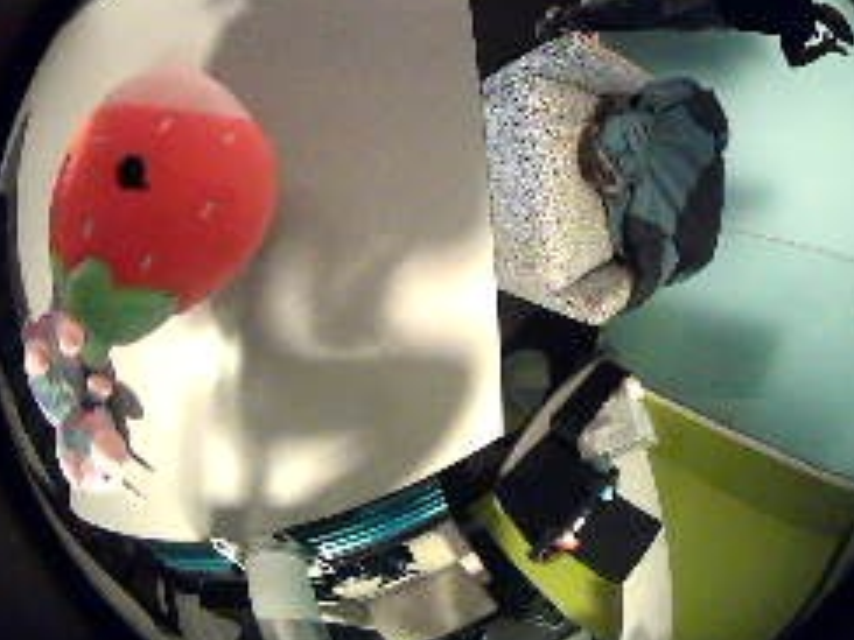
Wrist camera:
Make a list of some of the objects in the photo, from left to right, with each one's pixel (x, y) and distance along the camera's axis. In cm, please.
1. speckled armchair: [551, 236], 73.3 cm
2. dark backpack: [656, 159], 76.0 cm

